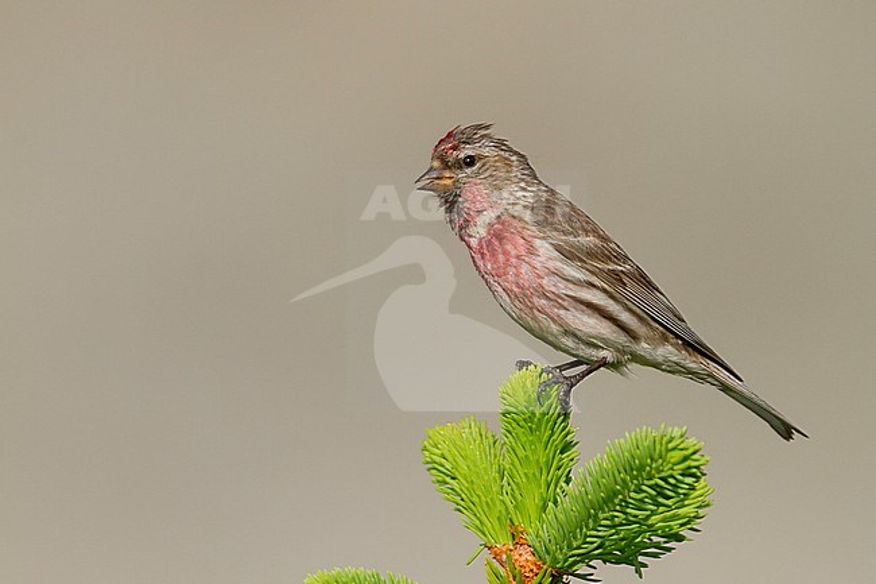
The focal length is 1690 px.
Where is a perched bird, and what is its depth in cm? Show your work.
Position in the image: (568, 273)
Edge pixels: (433, 154), (791, 437)
Apparent size = sqrt((791 - 433)**2 + (437 - 154)**2) = 456 px
Physical size ~ 12.0 cm
Depth = focal length * physical size / apparent size = 1690 * 12.0 / 456 = 44.5 cm
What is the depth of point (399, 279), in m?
0.419
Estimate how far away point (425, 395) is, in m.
0.416
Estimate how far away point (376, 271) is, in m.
0.417
